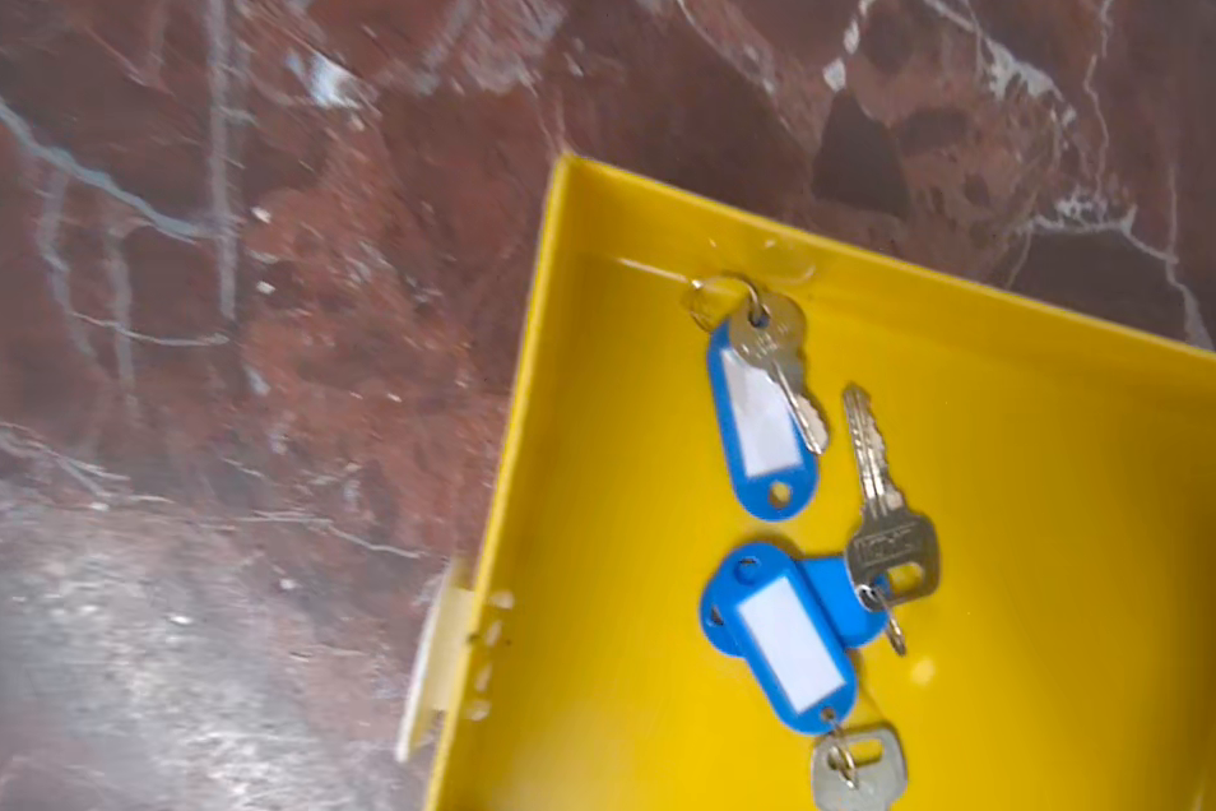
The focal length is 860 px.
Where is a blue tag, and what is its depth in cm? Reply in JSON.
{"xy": [770, 460], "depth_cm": 21.5}
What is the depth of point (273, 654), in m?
0.210
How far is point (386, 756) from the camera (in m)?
0.216
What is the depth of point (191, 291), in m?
0.201
